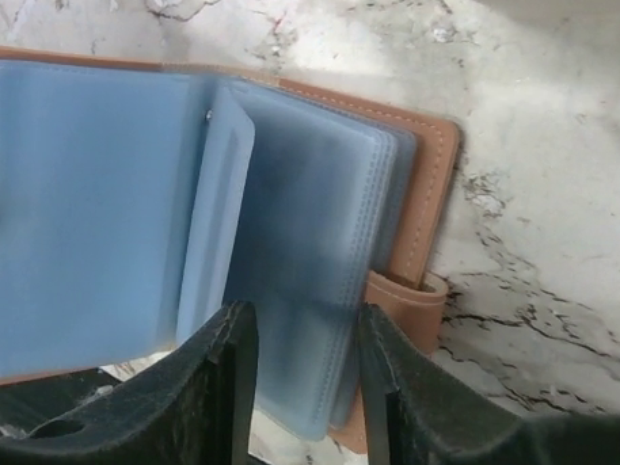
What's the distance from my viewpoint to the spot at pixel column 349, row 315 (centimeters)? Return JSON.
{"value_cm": 15.9}
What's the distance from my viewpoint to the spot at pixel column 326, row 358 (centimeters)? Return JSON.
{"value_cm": 16.4}
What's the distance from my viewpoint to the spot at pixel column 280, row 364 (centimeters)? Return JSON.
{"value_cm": 17.5}
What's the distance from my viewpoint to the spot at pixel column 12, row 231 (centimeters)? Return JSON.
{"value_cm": 15.8}
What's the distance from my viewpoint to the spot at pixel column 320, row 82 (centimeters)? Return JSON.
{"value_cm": 17.3}
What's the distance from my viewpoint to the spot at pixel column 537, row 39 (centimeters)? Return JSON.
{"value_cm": 13.9}
